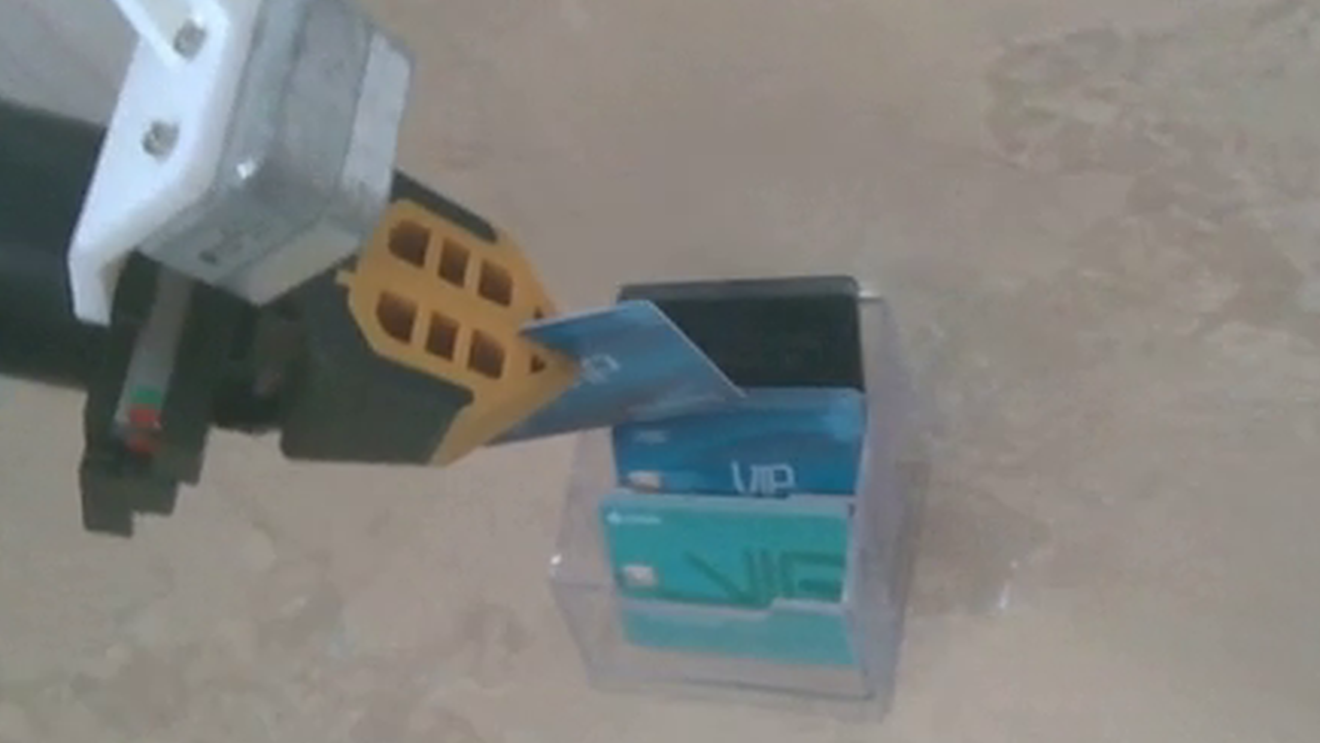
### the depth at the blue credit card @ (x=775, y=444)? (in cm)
37.8 cm

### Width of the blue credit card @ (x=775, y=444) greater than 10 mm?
yes

